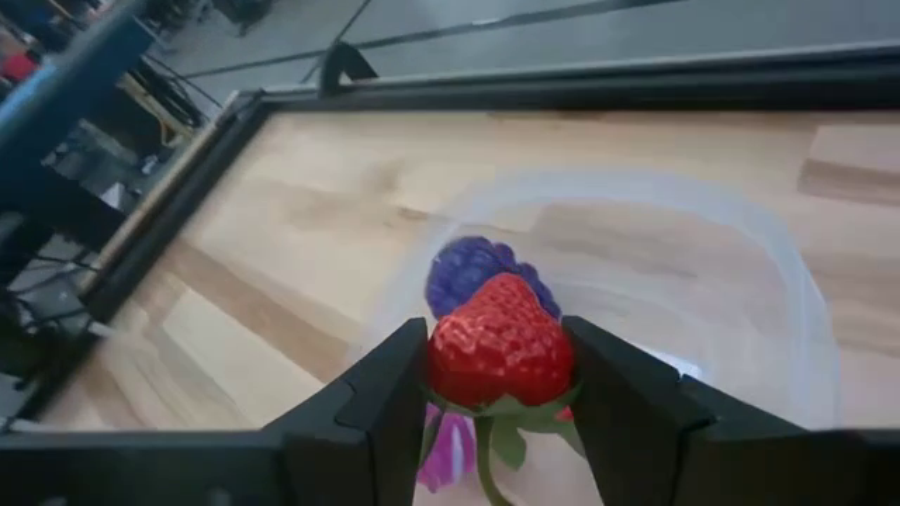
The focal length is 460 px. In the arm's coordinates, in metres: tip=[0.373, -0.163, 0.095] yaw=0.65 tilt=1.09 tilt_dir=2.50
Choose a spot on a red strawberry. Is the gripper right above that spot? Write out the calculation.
Red strawberry: at (501, 353)
Going straight down, the gripper lands at: (496, 333)
Offset right in the picture ~ 0.006 m
Offset up in the picture ~ -0.012 m
Picture right, in the arm's axes = (cos(yaw), sin(yaw)) = (cos(0.65), sin(0.65)) = (0.796, 0.605)
Picture up, in the arm's axes = (-sin(yaw), cos(yaw)) = (-0.605, 0.796)
Move = offset right * picture right + offset up * picture up = 0.006 * (0.796, 0.605) + (-0.012) * (-0.605, 0.796) = (0.012, -0.006) m
Goal = tip + move = (0.373, -0.163) + (0.012, -0.006) = (0.385, -0.169) m
Distance to move = sqrt(0.012**2 + (-0.006)**2) = 0.013 m
Lined up (within 0.02 m)? 0.013 < 0.02, so yes
